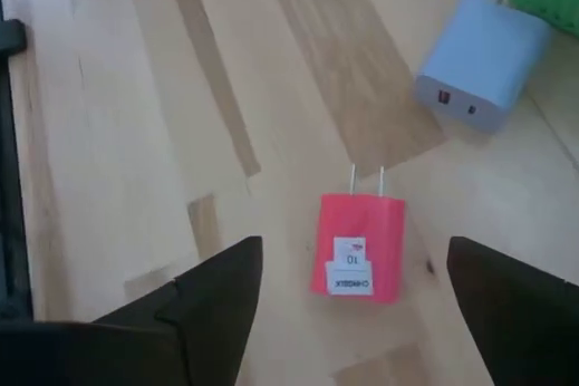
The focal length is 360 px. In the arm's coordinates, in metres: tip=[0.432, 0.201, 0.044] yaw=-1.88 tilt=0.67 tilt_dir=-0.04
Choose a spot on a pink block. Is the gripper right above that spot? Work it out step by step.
Pink block: at (363, 249)
Where the gripper would land: (365, 256)
Offset right in the image ≈ -0.001 m
Offset up in the image ≈ 0.002 m
Image right, in the arm's axes = (cos(yaw), sin(yaw)) = (cos(-1.88), sin(-1.88)) = (-0.304, -0.953)
Image up, in the arm's axes = (-sin(yaw), cos(yaw)) = (0.953, -0.304)
Move = offset right × image right + offset up × image up = -0.001 × (-0.304, -0.953) + 0.002 × (0.953, -0.304) = (0.002, 0.000) m
New position = tip + move = (0.432, 0.201) + (0.002, 0.000) = (0.434, 0.201) m
Distance to move = √(0.002² + 0.000²) = 0.002 m
Lined up (within 0.02 m)? 0.002 < 0.02, so yes
